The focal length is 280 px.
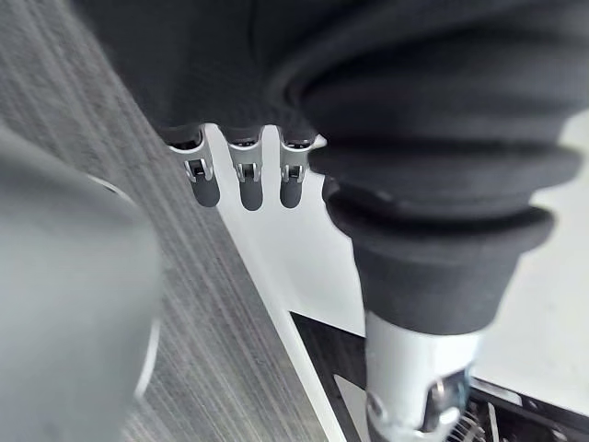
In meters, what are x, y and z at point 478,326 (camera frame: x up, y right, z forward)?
(-0.025, 0.046, 0.073)

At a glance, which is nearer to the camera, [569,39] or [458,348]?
[569,39]

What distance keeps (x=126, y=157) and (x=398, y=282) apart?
0.684 m

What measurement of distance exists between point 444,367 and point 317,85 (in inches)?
3.27

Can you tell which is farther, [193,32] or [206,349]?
[206,349]

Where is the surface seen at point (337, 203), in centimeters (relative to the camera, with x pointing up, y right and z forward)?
(0.7, 0.9, 7.3)

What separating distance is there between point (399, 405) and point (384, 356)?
19mm

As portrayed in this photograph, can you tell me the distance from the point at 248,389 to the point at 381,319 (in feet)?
2.709

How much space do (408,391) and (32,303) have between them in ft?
0.446

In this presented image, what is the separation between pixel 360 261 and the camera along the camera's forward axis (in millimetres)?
74

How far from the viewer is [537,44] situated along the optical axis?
0.043 metres

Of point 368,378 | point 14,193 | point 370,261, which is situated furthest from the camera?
point 14,193

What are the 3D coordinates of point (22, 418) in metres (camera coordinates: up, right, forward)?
(-0.062, -0.092, 0.089)

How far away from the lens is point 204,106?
0.079m

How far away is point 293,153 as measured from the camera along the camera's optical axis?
15.4 cm

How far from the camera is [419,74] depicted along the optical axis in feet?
0.158

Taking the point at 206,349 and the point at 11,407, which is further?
the point at 206,349

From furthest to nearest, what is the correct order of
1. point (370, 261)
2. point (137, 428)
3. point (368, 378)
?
1. point (137, 428)
2. point (368, 378)
3. point (370, 261)

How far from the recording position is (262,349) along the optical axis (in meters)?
0.793

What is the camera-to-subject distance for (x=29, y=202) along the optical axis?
0.418 ft

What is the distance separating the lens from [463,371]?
85mm

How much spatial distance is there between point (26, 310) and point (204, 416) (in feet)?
2.498

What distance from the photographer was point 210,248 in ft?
2.312
